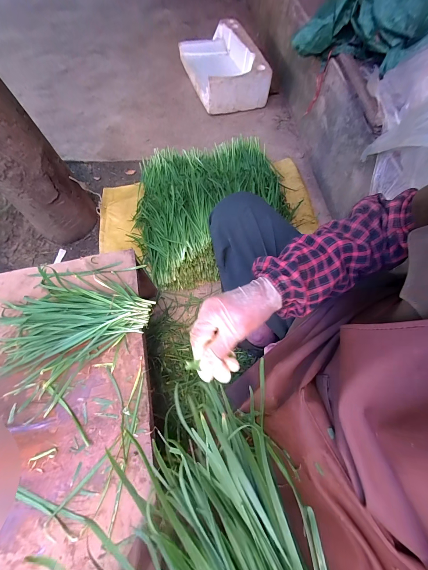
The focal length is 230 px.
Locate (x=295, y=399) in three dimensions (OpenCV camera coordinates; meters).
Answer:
(0.118, 0.166, 0.337)

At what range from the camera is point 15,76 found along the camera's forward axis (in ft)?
3.954

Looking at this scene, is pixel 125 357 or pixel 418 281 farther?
pixel 125 357

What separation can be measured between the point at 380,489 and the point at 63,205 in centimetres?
106.0

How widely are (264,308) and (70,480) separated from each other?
0.470 metres

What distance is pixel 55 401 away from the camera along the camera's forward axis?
468mm

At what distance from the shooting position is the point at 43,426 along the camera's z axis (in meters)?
0.448

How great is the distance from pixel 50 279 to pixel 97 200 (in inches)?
23.81

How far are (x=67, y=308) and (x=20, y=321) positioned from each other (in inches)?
4.31

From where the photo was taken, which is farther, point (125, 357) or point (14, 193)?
point (14, 193)

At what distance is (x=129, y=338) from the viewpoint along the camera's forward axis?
51.4cm

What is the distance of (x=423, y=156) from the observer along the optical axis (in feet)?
1.794

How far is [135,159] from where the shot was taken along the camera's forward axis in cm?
114.3

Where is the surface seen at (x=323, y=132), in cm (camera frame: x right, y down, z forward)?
(49.5, -68.7, 104.7)

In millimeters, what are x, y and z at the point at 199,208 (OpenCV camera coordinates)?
(-50, -264, 799)

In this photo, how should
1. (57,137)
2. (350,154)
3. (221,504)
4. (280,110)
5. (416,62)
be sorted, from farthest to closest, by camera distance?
(280,110) → (57,137) → (350,154) → (416,62) → (221,504)

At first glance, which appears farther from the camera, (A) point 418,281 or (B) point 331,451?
(B) point 331,451

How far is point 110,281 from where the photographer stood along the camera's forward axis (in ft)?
1.803

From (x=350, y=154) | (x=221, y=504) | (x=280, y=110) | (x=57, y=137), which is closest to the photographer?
(x=221, y=504)

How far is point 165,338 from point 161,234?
0.359m

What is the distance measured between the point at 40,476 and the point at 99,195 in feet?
3.303

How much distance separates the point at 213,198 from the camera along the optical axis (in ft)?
2.669

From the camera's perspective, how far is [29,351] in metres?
0.493
